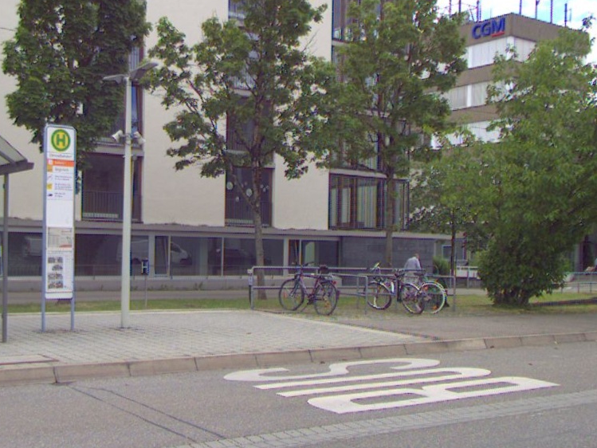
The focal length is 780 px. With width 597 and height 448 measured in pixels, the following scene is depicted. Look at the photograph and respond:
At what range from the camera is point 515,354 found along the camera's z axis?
1270cm

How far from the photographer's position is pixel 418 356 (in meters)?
11.9

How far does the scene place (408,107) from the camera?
28738 millimetres

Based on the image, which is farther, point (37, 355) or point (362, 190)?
point (362, 190)

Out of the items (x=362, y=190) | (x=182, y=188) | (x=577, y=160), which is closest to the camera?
(x=577, y=160)

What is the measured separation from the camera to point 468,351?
12727 mm

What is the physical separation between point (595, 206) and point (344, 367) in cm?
1316

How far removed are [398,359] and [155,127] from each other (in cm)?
2018

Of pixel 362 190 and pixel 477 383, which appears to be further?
pixel 362 190

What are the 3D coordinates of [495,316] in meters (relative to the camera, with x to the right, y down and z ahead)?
(3.88, 1.82, 17.11)

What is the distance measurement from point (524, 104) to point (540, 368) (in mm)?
9122

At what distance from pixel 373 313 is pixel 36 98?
9.47 meters

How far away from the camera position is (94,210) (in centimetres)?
2816

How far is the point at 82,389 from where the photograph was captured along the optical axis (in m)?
8.08

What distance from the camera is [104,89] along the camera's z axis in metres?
20.0

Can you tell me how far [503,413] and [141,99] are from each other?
2339 cm

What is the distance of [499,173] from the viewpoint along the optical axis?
719 inches

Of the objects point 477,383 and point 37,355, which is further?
point 477,383

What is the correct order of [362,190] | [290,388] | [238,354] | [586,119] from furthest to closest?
[362,190]
[586,119]
[238,354]
[290,388]

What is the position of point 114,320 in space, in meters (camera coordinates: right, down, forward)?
(-3.05, 1.53, 12.72)

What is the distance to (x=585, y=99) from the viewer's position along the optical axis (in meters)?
19.4

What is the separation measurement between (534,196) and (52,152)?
1188cm

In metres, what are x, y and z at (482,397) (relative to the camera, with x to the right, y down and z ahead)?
(1.98, 1.86, 9.25)
